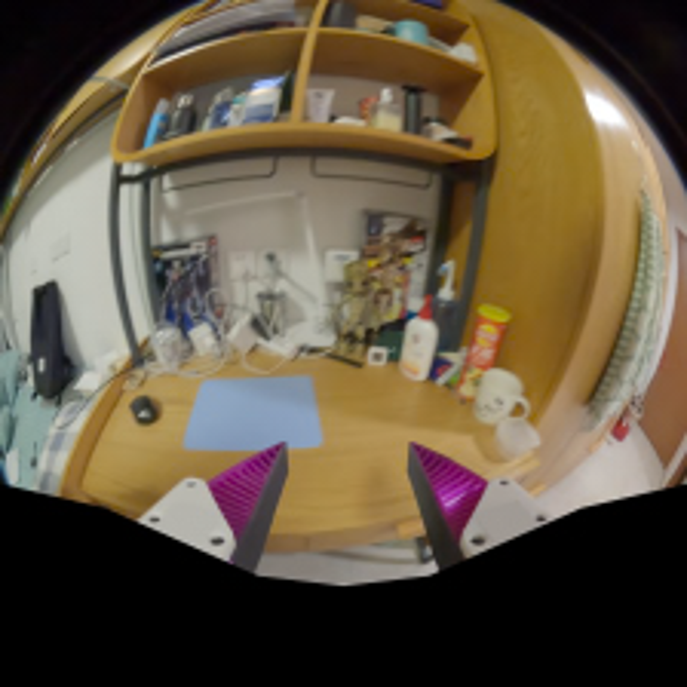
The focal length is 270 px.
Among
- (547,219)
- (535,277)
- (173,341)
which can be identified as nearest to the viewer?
(547,219)

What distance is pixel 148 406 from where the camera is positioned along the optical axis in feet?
1.451

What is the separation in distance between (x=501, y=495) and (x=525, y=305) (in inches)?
19.57

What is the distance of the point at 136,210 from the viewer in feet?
1.779

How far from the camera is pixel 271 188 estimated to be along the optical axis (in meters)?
0.627

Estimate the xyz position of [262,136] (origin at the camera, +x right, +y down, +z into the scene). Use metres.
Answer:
(-0.156, -0.392, 0.377)

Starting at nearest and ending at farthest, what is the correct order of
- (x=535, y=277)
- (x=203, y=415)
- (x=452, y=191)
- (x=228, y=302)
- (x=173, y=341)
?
(x=535, y=277)
(x=203, y=415)
(x=173, y=341)
(x=452, y=191)
(x=228, y=302)

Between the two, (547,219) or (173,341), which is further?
(173,341)

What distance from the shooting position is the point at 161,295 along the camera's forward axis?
644 millimetres

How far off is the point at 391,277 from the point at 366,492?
56.4cm

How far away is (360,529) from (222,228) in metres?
0.782

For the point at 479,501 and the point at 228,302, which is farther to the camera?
the point at 228,302

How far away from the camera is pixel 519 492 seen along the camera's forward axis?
0.079 m

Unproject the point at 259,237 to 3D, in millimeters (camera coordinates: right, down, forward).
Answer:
(-241, -297, 694)

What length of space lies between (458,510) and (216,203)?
2.669 feet

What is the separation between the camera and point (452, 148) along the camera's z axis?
0.396 m

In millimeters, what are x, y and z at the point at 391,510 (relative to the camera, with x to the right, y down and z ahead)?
(71, 254, 343)

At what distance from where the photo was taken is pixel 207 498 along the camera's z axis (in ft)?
0.274

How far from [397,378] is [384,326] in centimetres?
21.4

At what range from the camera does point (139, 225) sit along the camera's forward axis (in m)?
0.572

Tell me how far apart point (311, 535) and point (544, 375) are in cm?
49.0

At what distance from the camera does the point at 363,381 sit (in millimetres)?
622
